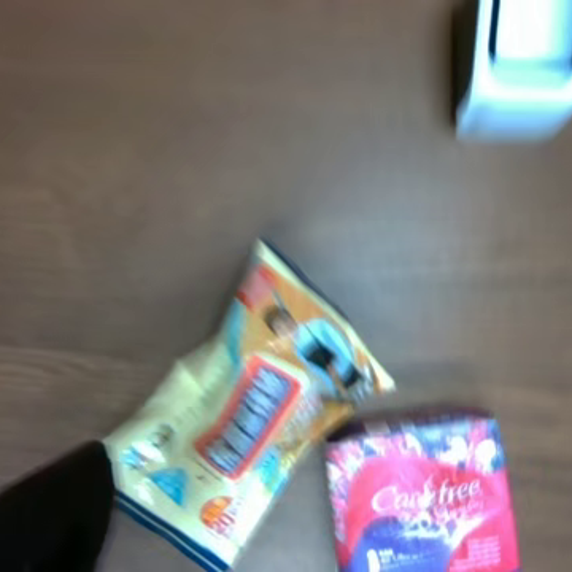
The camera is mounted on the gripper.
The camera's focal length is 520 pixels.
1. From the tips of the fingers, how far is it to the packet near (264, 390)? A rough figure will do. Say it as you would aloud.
eleven inches
